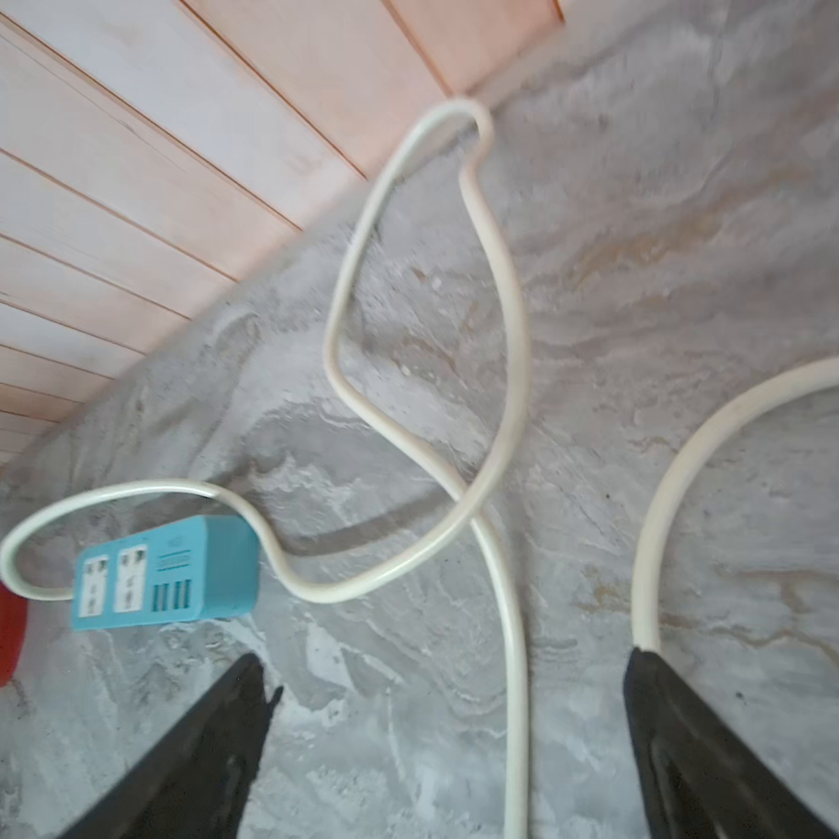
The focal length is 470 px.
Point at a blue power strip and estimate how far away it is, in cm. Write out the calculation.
Pixel: (177, 572)
Opposite edges: (160, 527), (169, 622)
Size in the image = √((169 - 160)² + (622 - 527)²) = 95 px
Physical size ≈ 5.1 cm
Depth = focal length × physical size / size in the image = 470 × 5.1 / 95 = 25.2 cm
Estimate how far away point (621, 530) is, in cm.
15.9
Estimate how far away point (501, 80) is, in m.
0.236
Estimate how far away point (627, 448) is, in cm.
16.2
